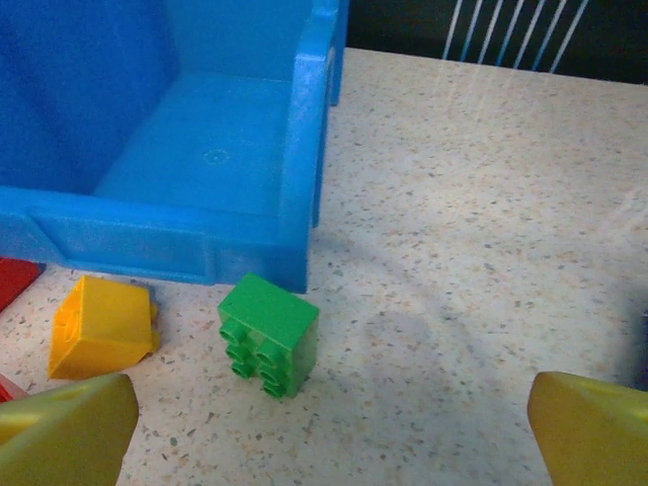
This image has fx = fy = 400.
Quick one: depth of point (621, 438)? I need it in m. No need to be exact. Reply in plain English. That's 0.07 metres.
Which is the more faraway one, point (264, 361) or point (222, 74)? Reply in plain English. Probably point (222, 74).
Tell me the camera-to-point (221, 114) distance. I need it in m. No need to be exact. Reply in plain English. Maybe 0.30 metres.
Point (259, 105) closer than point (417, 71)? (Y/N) Y
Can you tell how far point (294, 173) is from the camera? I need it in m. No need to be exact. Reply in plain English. I'd say 0.14 metres.
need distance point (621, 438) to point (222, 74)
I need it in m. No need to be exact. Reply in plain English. Roughly 0.35 metres in a straight line.
